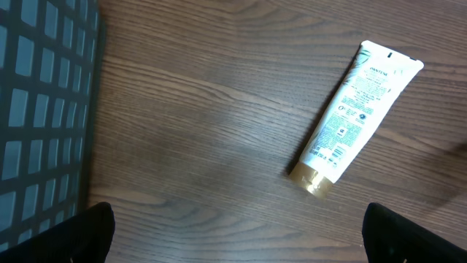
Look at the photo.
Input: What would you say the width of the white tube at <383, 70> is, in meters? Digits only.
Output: 0.060
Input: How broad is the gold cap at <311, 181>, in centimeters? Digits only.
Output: 2.4
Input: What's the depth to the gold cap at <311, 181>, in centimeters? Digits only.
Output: 26.9
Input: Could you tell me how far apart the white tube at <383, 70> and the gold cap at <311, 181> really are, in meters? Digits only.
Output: 0.163
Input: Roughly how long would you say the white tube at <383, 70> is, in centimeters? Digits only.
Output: 20.4
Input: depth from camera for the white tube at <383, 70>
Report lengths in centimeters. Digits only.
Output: 28.8
